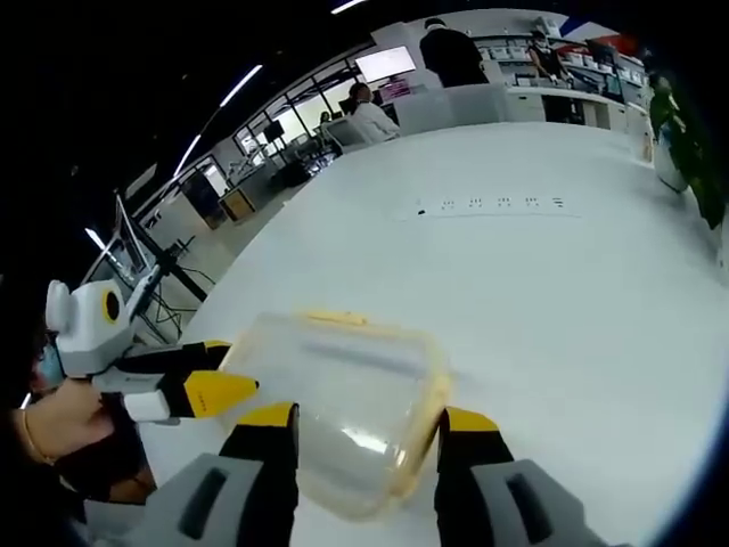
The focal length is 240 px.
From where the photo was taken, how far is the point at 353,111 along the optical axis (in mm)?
1479

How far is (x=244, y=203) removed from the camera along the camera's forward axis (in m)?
3.890

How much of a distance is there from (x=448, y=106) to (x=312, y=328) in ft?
2.809

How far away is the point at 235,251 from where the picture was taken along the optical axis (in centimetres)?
291.2

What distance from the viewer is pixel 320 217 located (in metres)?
0.498

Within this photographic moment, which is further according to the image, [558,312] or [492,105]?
[492,105]

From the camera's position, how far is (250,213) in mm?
4046

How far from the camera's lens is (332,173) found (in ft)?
2.435

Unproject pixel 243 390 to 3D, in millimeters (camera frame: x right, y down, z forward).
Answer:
(-80, 64, 133)

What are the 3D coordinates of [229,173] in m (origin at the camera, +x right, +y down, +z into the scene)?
(-2.938, -2.559, 4.114)

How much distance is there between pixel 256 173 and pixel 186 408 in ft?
15.940

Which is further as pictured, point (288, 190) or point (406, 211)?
point (288, 190)

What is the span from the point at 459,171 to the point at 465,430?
44.1 cm

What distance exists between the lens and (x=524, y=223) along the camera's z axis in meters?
0.238

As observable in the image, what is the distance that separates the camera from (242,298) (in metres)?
0.412

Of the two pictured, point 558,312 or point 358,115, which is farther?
point 358,115

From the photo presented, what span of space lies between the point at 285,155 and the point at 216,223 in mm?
2362

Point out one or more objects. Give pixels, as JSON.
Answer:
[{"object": "container", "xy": [342, 382]}]
